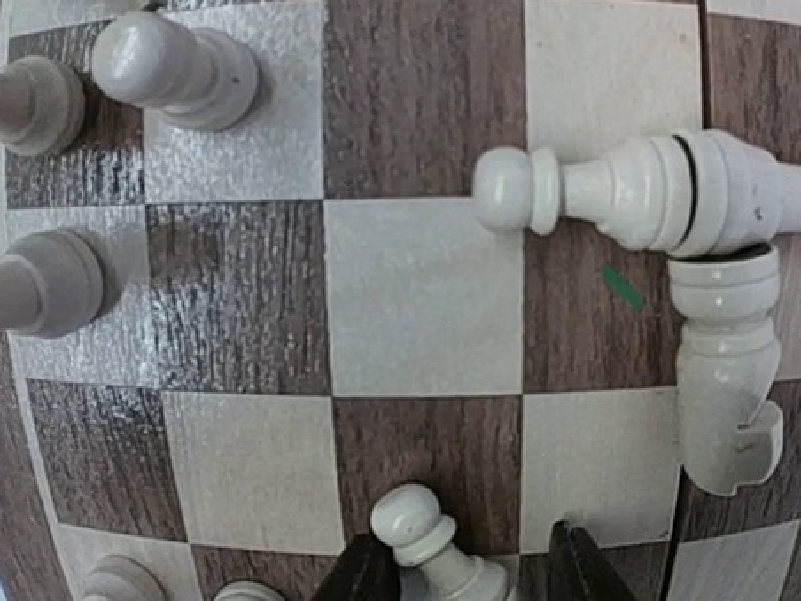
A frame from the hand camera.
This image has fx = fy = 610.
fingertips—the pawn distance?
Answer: ~0.6 centimeters
